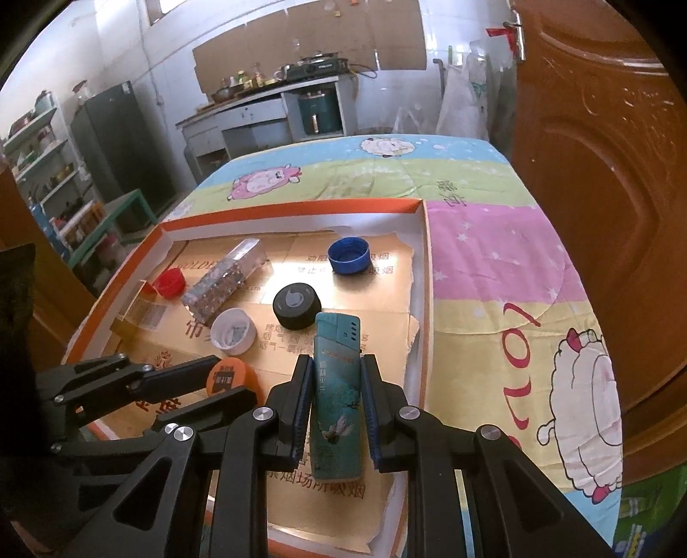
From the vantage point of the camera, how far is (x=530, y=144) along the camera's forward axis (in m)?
0.533

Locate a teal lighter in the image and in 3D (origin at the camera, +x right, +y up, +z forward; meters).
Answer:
[337, 386], at (0.000, -0.040, 0.111)

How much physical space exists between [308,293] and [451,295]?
9.4 cm

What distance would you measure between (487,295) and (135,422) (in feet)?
0.881

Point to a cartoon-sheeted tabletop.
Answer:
(493,240)

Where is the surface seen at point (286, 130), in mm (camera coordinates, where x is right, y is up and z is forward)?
(-368, 1145, 1582)

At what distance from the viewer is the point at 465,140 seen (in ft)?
1.218

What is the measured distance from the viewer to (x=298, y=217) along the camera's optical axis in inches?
8.80

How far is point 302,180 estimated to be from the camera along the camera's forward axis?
12.83 inches

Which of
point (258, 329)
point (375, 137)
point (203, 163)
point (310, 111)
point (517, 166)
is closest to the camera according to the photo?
point (258, 329)

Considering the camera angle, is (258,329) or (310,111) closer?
(258,329)

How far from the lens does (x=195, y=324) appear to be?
182mm

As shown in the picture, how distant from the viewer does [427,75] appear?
49.27 inches

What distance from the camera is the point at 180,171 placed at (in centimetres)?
217.5

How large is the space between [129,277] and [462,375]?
1.057 ft

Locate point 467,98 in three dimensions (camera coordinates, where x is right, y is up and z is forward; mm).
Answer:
(566, 860, 826)

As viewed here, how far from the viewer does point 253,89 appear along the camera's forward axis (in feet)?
3.739

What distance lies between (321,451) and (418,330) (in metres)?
0.083

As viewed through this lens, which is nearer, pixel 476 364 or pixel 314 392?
pixel 314 392
